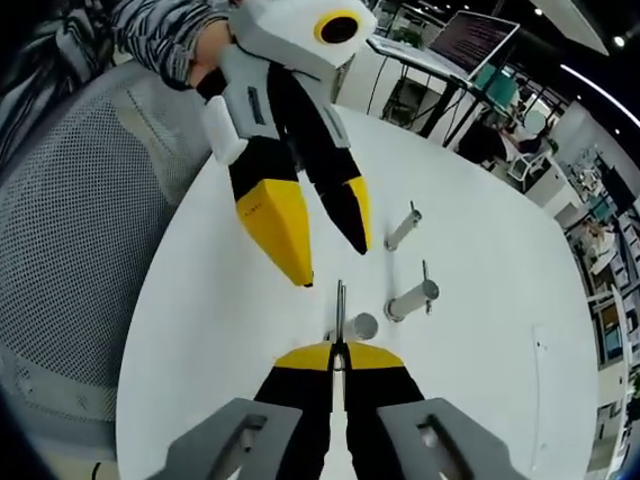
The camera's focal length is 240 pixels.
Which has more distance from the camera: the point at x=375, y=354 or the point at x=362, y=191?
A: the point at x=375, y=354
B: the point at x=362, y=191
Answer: B
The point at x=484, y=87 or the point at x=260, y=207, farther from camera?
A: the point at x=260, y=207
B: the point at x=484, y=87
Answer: B
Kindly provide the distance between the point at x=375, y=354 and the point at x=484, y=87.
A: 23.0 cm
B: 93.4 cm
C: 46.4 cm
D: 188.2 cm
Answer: D
